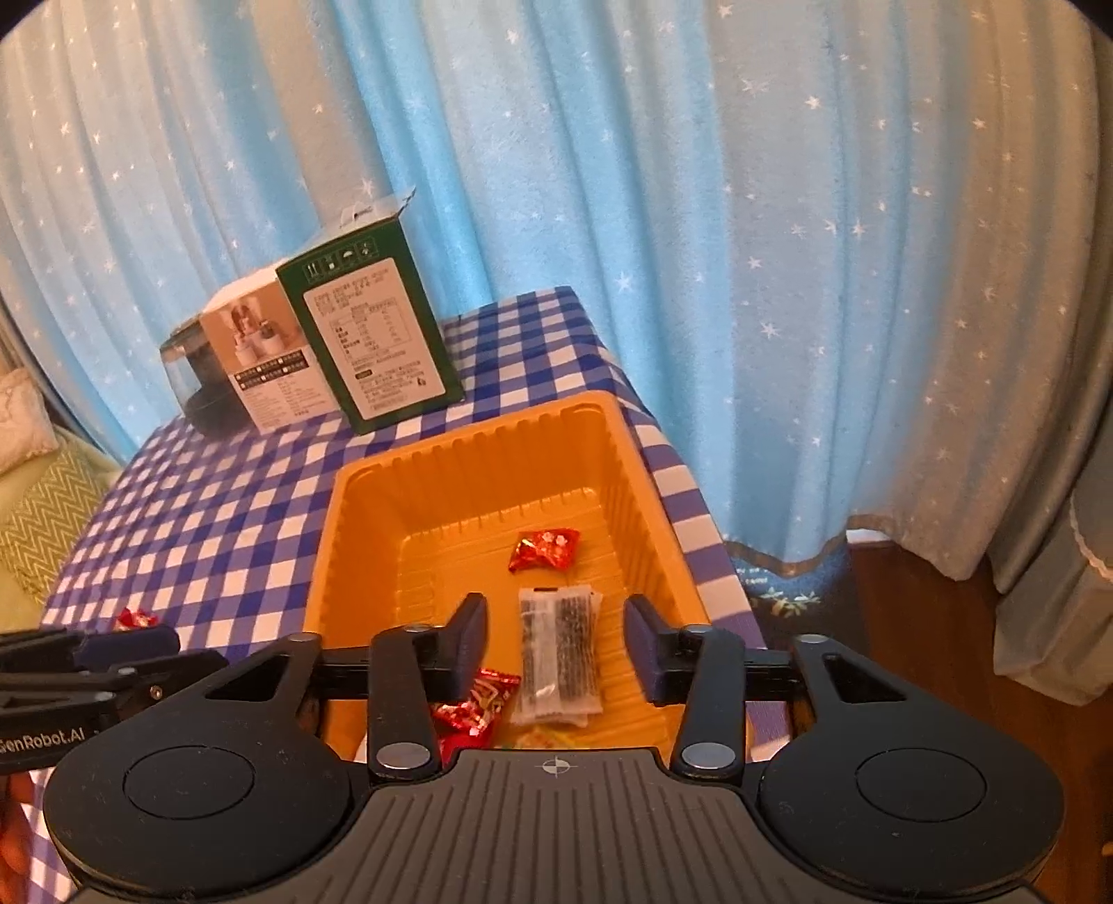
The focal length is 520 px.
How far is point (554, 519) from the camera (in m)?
0.379
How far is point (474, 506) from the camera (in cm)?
39.4
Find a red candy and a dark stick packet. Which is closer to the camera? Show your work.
Red candy: at (545, 548), depth ≈ 33.7 cm
Dark stick packet: at (561, 644), depth ≈ 27.6 cm
Compare the depths: 27.6 < 33.7
Answer: dark stick packet
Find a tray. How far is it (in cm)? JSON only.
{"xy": [362, 515], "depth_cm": 36.6}
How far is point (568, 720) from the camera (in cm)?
25.2
